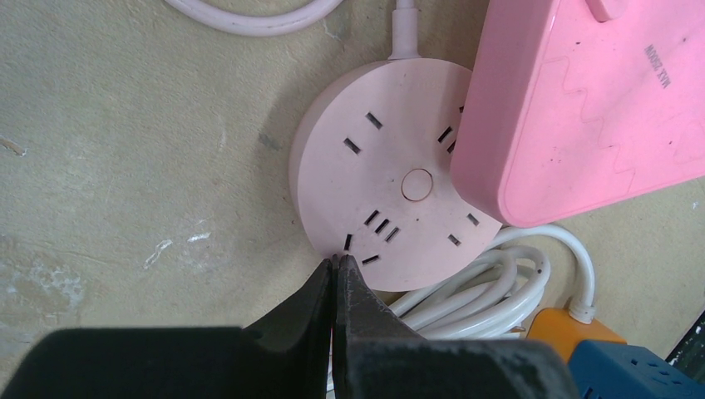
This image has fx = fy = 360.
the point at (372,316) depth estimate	86 mm
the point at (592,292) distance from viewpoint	227 mm
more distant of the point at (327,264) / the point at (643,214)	the point at (643,214)
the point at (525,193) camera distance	110 mm
